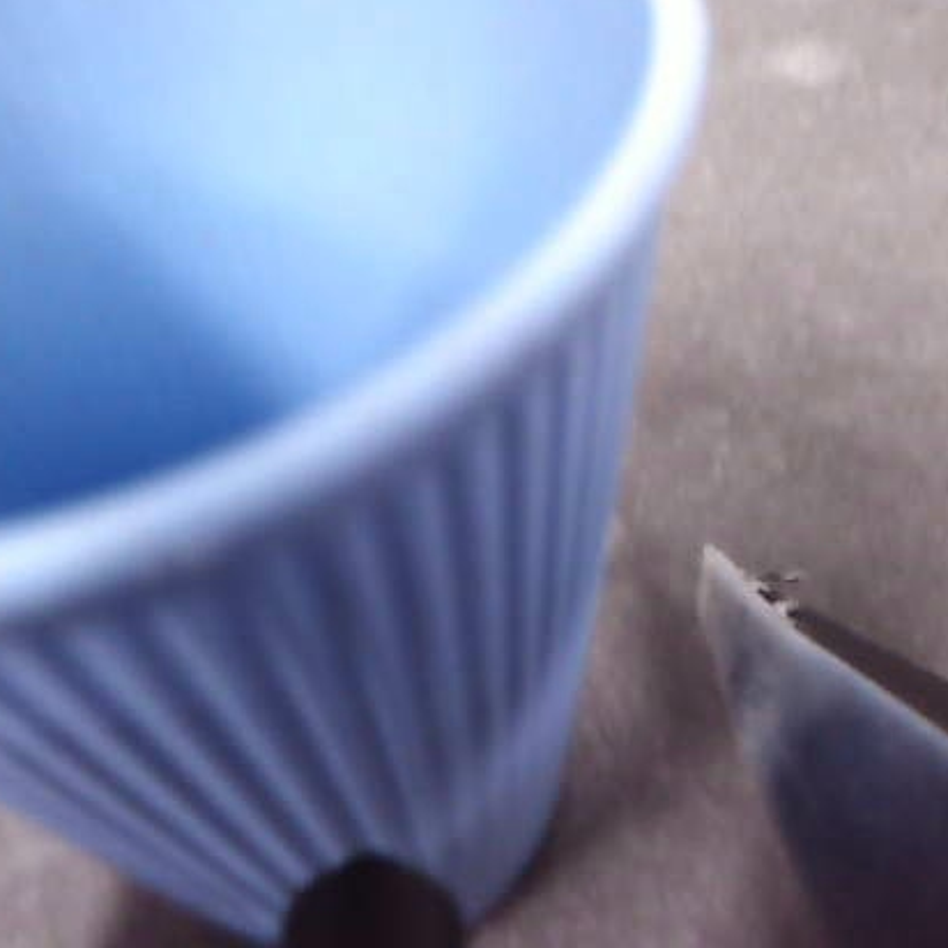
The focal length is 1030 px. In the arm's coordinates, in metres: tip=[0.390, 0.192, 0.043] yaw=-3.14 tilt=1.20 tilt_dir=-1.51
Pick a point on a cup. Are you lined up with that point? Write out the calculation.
Cup: pixel (176, 304)
Where the gripper would land if it went straight down: (380, 708)
Gap right in the picture ≈ -0.019 m
Gap up in the picture ≈ 0.024 m
Picture right, in the arm's axes = (cos(yaw), sin(yaw)) = (cos(-3.14), sin(-3.14)) = (-1.000, -0.002)
Picture up, in the arm's axes = (-sin(yaw), cos(yaw)) = (0.002, -1.000)
Move = gap right × picture right + gap up × picture up = -0.019 × (-1.000, -0.002) + 0.024 × (0.002, -1.000) = (0.019, -0.024) m
Target = tip + move = (0.390, 0.192) + (0.019, -0.024) = (0.409, 0.168) m
Distance to move = √(0.019² + (-0.024)²) = 0.031 m
Lined up (within 0.02 m)? 0.031 ≥ 0.02, so no
